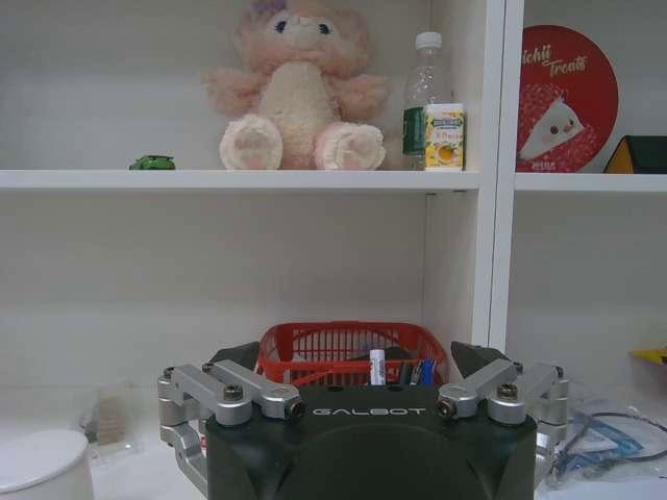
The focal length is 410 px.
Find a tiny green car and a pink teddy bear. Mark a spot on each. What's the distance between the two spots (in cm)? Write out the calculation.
Tiny green car: pixel (153, 161), depth: about 48.9 cm
Pink teddy bear: pixel (299, 93), depth: about 53.2 cm
Offset in the image plane: about 19.7 cm
Depth offset = 53.2 - 48.9 = 4.3 cm
Straight-line distance = sqrt(offset in the image plane^2 + depth offset^2) = sqrt(19.7^2 + 4.3^2) = 20.2 cm
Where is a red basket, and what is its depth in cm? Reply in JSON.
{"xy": [299, 353], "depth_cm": 68.2}
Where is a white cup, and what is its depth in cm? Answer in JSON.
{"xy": [45, 466], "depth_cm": 34.0}
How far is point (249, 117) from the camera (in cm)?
44.7
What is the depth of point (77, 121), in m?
0.65
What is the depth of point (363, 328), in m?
0.69
